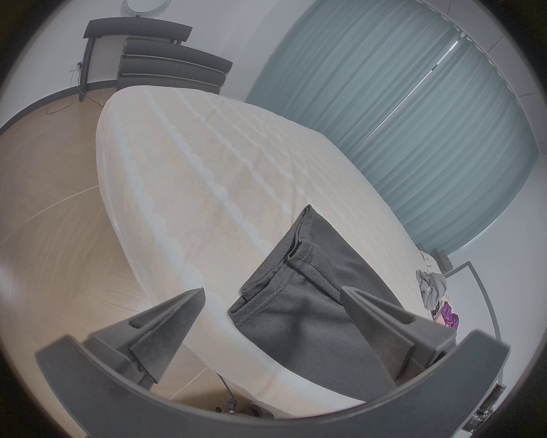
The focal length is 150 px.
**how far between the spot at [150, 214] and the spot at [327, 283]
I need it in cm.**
19.8 cm

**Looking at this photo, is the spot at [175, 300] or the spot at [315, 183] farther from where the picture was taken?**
the spot at [315, 183]

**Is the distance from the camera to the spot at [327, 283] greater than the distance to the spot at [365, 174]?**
no

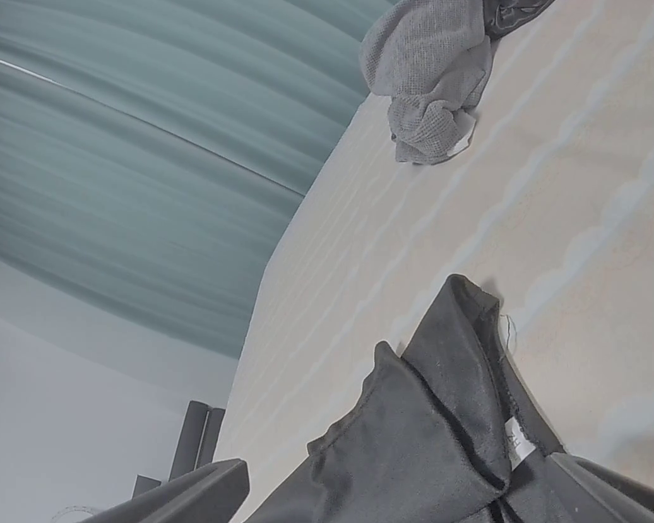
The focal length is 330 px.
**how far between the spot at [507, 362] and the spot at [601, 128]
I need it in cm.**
14.6 cm

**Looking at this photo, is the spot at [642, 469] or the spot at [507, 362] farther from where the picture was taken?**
the spot at [507, 362]

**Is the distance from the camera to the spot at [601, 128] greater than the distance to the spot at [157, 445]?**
no

